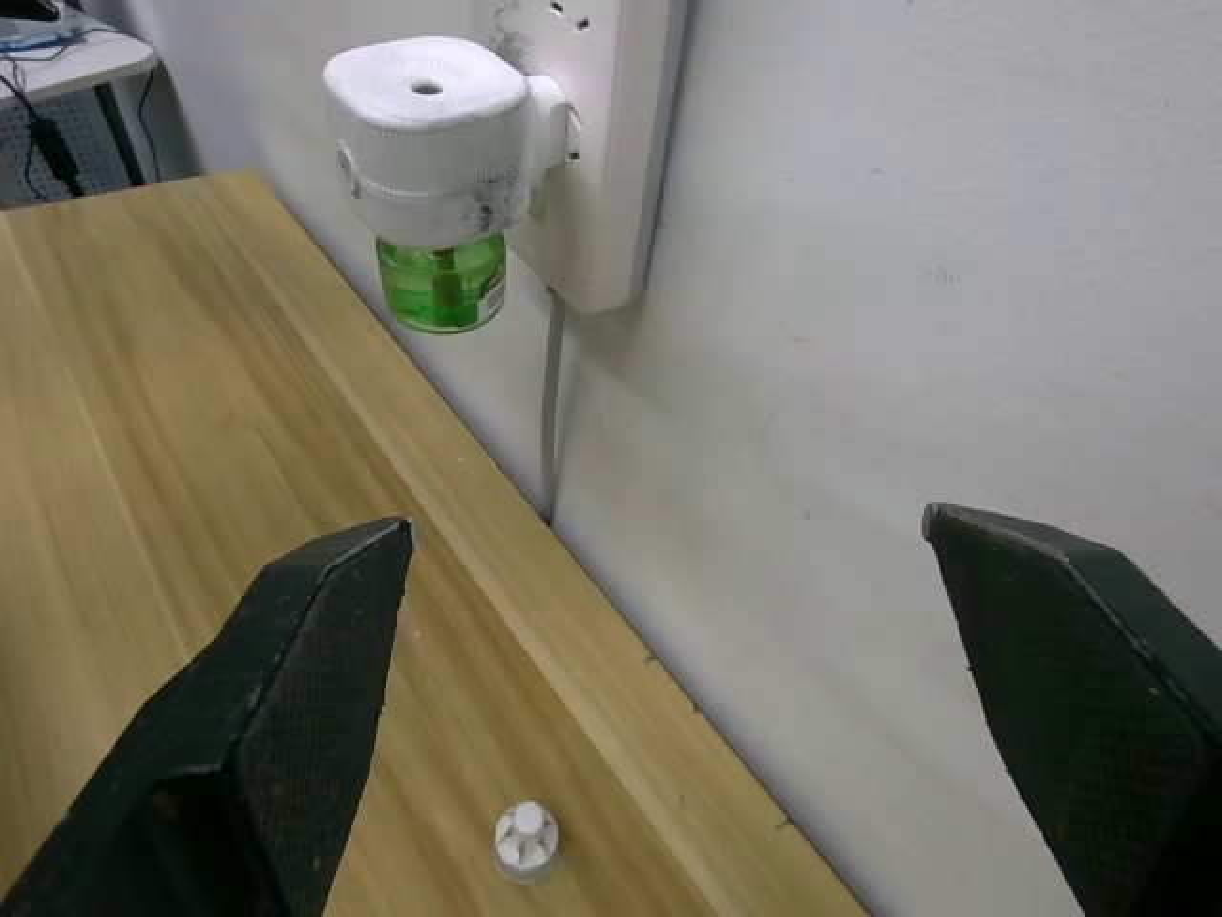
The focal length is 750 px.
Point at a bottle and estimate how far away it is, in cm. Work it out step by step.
Pixel: (447, 291)
Opposite edges: (384, 288), (504, 282)
Apparent size = sqrt((504 - 384)^2 + (288 - 282)^2) = 120 px
Physical size ≈ 4.1 cm
Depth = focal length * physical size / apparent size = 750 * 4.1 / 120 = 25.6 cm
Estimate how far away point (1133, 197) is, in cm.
14.6
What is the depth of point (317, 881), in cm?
6.9
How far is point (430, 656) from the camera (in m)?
0.349
